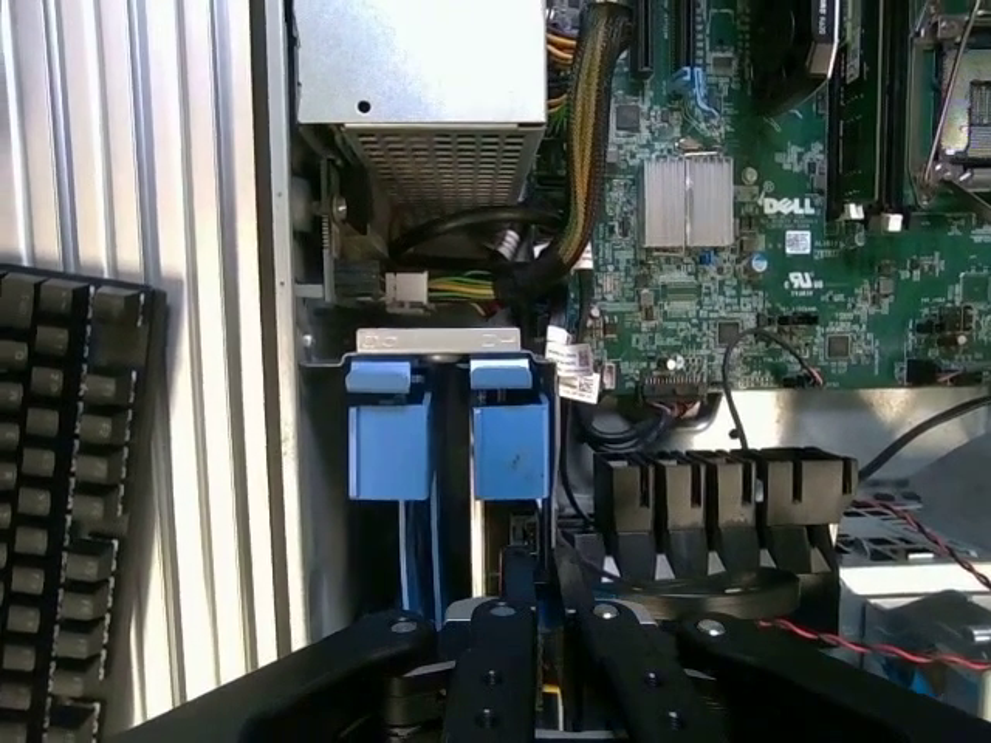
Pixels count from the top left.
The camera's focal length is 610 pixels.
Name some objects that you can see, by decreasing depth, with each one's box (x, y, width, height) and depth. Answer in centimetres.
- green motherboard: [590, 0, 401, 393]; 31.2 cm
- black memory slot: [825, 43, 22, 177]; 30.0 cm
- black memory slot: [878, 0, 34, 211]; 29.9 cm
- black cable bundle: [574, 404, 101, 46]; 29.8 cm
- black memory slot: [670, 0, 25, 71]; 29.7 cm
- silver heat sink: [640, 156, 96, 95]; 29.7 cm
- black cable bundle: [858, 396, 133, 85]; 29.3 cm
- black memory slot: [630, 0, 28, 80]; 29.2 cm
- black keyboard: [0, 266, 164, 477]; 28.4 cm
- black cable bundle: [574, 269, 21, 75]; 25.5 cm
- black cable bundle: [389, 206, 172, 54]; 22.0 cm
- silver heat sink: [294, 0, 253, 221]; 15.2 cm

